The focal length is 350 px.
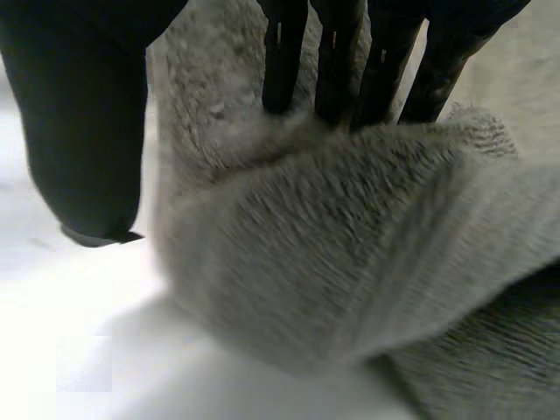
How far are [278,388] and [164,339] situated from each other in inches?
2.02

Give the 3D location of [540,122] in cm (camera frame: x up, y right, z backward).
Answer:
(14.0, 43.7, -56.6)

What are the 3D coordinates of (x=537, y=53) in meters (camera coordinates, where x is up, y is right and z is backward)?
(0.243, 0.414, -0.542)

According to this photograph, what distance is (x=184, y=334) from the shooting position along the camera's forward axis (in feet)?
0.485

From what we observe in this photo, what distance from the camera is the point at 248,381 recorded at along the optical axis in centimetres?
13.7

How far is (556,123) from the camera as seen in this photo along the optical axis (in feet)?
1.809

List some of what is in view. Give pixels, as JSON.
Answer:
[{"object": "towel", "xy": [332, 262]}]

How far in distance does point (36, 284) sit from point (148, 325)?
5.5 centimetres

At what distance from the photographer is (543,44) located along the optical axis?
0.534m

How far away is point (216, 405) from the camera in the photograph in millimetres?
128

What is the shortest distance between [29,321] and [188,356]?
0.068 meters

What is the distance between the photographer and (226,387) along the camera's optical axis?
0.134 metres

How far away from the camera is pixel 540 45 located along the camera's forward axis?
53.7cm

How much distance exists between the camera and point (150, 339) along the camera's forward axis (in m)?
0.143
